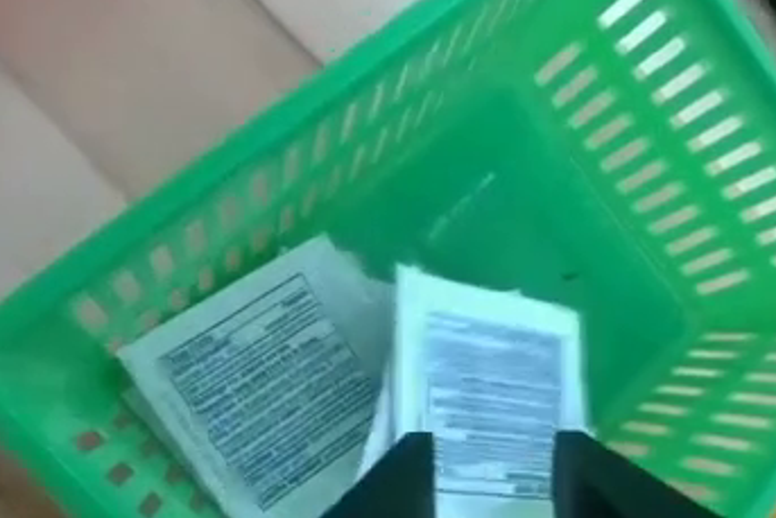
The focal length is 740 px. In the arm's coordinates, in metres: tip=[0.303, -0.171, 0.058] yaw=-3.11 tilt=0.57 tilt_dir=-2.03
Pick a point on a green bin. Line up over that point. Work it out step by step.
Green bin: pixel (557, 145)
Where the gripper would land: (399, 466)
Offset right in the picture ≈ 0.041 m
Offset up in the picture ≈ 0.082 m
Picture right, in the arm's axes = (cos(yaw), sin(yaw)) = (cos(-3.11), sin(-3.11)) = (-1.000, -0.032)
Picture up, in the arm's axes = (-sin(yaw), cos(yaw)) = (0.032, -1.000)
Move = offset right * picture right + offset up * picture up = 0.041 * (-1.000, -0.032) + 0.082 * (0.032, -1.000) = (-0.038, -0.083) m
Target = tip + move = (0.303, -0.171) + (-0.038, -0.083) = (0.265, -0.254) m
Distance to move = sqrt((-0.038)^2 + (-0.083)^2) = 0.091 m
Lined up already (within 0.02 m)? 0.091 >= 0.02, so no
